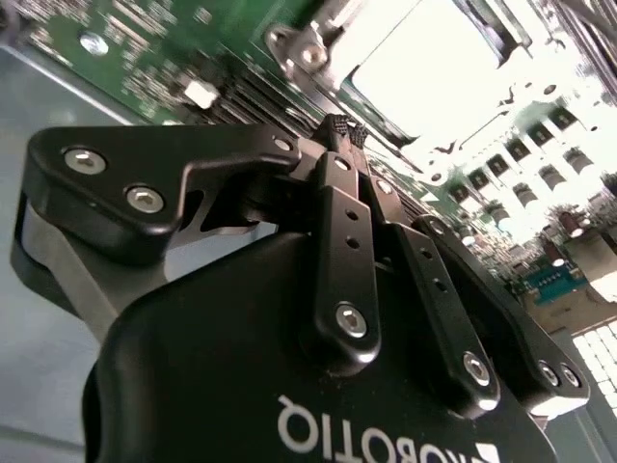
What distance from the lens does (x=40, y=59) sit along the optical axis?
0.470 ft

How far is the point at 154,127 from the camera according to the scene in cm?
9.4

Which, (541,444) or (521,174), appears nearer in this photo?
(541,444)

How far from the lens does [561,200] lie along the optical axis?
19.0cm

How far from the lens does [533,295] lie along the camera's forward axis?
9.08 inches

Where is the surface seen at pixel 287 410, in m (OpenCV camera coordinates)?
(-0.003, 0.028, 0.059)

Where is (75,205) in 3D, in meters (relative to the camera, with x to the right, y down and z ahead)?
(-0.043, -0.004, 0.070)

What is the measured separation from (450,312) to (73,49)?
16.0 centimetres

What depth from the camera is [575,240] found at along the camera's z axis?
20.5 cm

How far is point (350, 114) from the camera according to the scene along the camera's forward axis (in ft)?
0.520

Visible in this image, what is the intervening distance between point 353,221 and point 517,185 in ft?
0.412

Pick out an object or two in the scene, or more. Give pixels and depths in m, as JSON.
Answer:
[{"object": "flat silvery square cpu", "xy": [434, 68], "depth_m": 0.140}]

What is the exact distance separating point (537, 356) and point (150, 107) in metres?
0.162

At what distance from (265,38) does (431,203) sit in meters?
0.109

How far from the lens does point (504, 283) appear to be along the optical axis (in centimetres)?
23.3

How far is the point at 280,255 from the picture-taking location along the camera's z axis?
3.42 inches

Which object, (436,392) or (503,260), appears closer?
(436,392)

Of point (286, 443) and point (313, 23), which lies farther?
point (313, 23)
